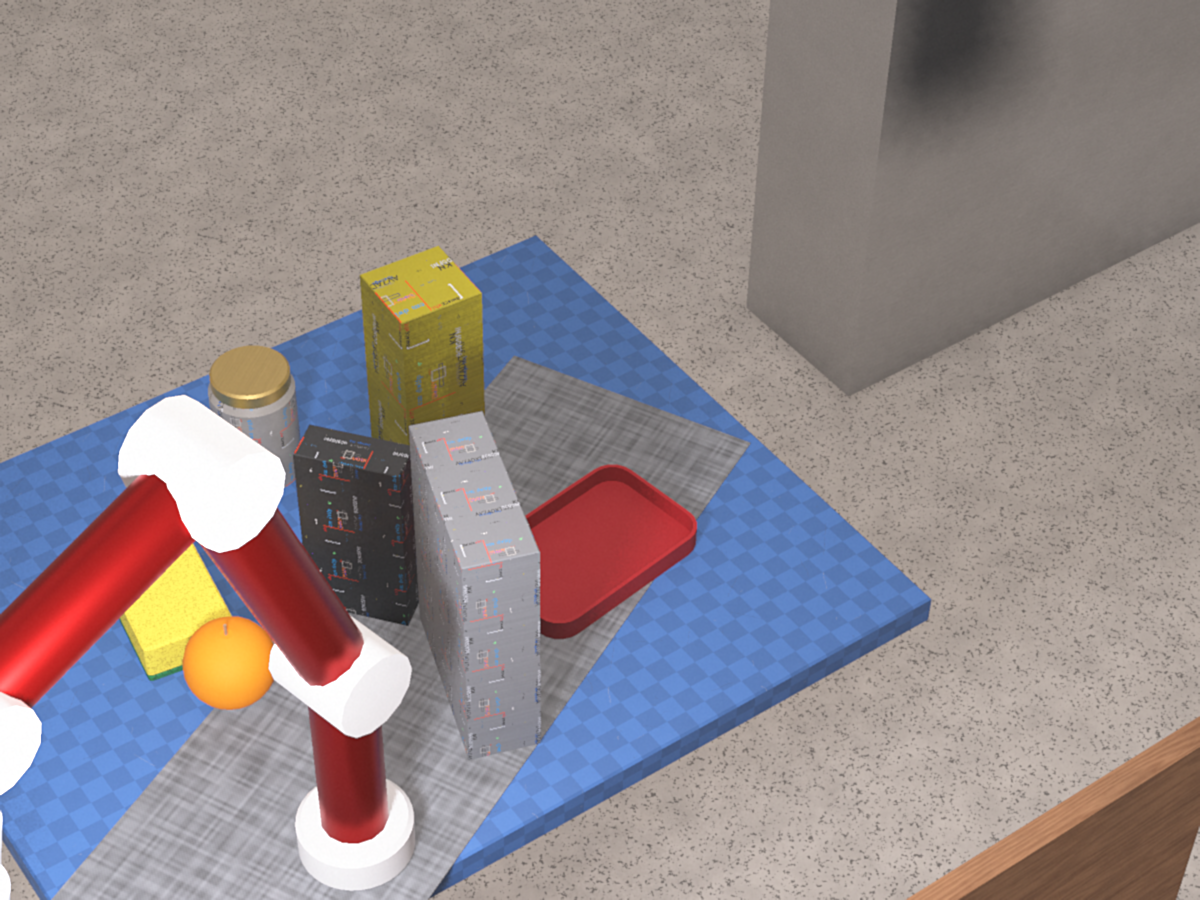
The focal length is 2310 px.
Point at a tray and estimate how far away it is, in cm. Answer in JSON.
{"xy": [604, 546], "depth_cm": 192.5}
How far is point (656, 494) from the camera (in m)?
1.951
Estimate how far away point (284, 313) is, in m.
3.311
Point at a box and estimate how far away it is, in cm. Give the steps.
Pixel: (421, 343)
Edges: (365, 349), (482, 341)
Apparent span = √((482 - 365)² + (349 - 341)²) = 117 px
Real span ≈ 9.9 cm
Depth = focal length · real span / apparent span = 2310 · 9.9 / 117 = 195.5 cm
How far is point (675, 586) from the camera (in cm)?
189.9
